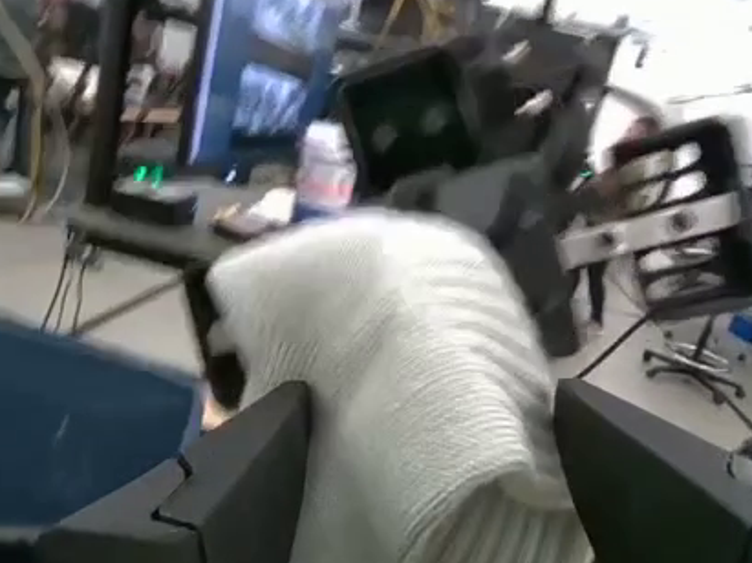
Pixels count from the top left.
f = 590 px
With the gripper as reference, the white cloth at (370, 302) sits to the left.
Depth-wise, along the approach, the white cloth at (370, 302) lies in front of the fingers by 0.5 centimeters.
